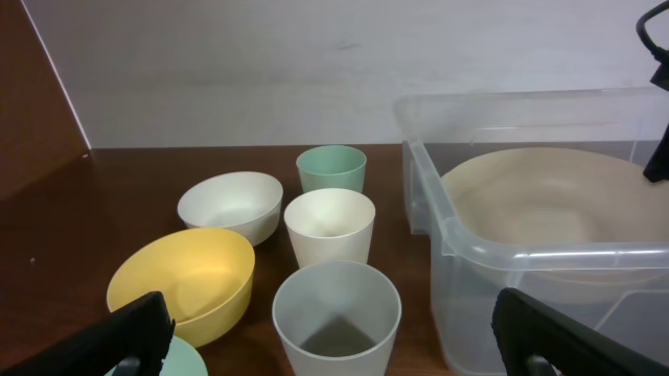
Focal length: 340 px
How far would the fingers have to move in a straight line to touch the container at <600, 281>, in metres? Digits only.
0.168

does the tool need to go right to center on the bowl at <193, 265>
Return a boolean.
False

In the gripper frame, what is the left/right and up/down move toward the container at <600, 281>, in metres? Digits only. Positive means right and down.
0.143, 0.052

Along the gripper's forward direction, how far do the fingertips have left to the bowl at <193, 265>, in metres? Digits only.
0.202

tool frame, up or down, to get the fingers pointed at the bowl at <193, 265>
down

